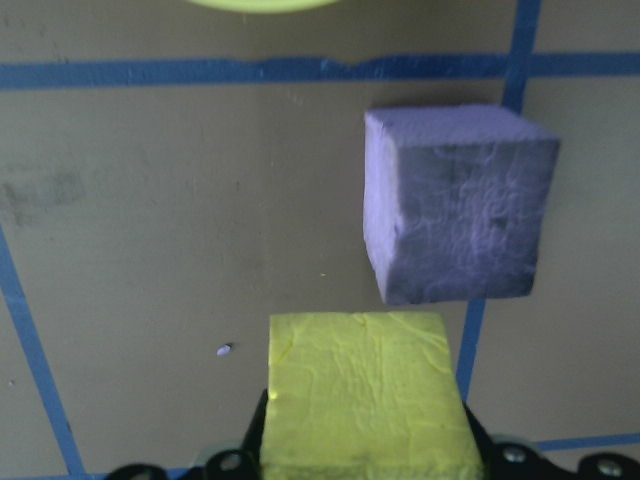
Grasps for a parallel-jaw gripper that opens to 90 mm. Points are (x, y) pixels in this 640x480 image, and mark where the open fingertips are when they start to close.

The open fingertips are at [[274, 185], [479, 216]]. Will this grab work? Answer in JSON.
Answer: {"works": false, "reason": "finger_hits_object"}

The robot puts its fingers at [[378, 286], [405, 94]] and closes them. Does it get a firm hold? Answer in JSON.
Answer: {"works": true}

